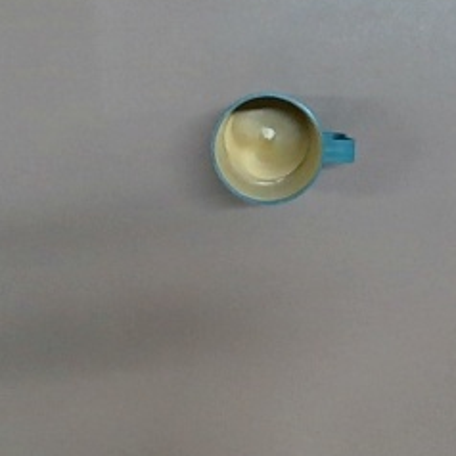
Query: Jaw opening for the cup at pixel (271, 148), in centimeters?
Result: 9.2 cm
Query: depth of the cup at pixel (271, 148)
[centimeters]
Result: 63.4 cm
